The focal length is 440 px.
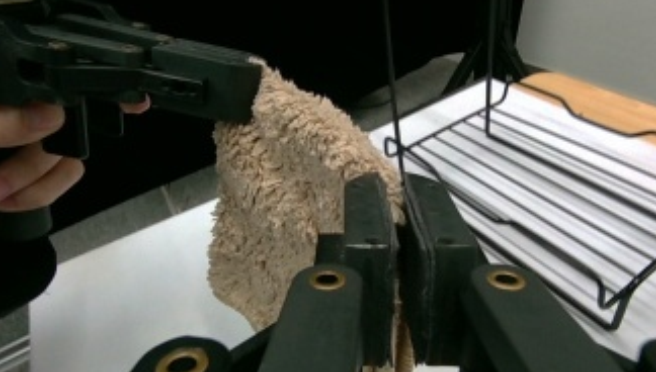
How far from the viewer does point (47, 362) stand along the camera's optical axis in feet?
0.991

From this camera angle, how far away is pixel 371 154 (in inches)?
5.17

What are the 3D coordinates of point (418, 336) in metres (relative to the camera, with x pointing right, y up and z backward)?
(0.017, -0.028, -0.080)

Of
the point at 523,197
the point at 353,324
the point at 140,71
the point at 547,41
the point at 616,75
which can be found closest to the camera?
the point at 353,324

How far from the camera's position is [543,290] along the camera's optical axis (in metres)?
0.065

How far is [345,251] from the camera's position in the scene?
7.7 centimetres

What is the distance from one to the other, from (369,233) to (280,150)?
0.094 meters

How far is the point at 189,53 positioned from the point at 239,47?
115.2 cm

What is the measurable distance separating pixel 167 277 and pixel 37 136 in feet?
0.632

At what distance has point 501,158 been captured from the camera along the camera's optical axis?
1.277 feet

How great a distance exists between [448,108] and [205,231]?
0.927 ft

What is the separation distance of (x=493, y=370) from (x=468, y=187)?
32.0cm

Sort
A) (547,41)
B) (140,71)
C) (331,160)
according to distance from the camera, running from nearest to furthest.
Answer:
(331,160), (140,71), (547,41)

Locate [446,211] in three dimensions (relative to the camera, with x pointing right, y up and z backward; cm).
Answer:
(2.4, -0.5, -8.9)

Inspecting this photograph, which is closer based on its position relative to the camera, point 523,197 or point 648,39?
point 523,197

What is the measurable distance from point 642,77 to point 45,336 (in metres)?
1.609

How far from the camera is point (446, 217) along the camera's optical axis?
0.283ft

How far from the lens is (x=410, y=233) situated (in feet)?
0.293

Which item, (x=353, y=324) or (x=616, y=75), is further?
(x=616, y=75)

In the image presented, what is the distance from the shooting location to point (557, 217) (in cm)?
32.1

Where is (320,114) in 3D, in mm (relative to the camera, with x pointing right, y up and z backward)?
(-2, 25, -154)

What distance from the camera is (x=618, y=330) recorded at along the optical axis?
0.244m

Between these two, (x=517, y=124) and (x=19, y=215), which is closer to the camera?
(x=19, y=215)
